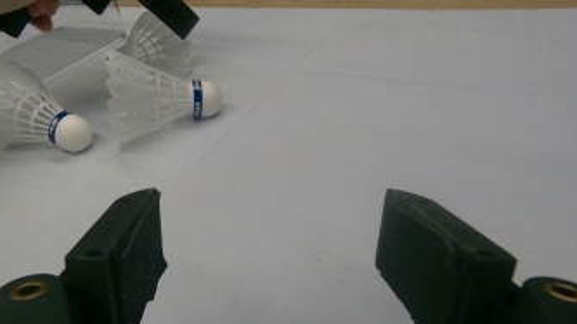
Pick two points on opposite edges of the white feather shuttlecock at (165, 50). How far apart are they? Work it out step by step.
Actual size ≈ 5.7 cm
Edge pixels: (132, 30), (188, 65)
Size in pixels = √((188 − 132)² + (65 − 30)²) = 66 px
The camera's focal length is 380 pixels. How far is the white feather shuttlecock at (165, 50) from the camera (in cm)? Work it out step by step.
Distance = focal length × actual size ÷ size in pixels = 380 × 5.7 ÷ 66 = 32.8 cm
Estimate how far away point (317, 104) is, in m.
0.27
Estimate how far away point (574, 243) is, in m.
0.16
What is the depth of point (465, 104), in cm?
24.2
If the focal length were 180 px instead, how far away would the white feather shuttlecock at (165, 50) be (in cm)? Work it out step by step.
Distance = focal length × actual size ÷ size in pixels = 180 × 5.7 ÷ 66 = 15.5 cm
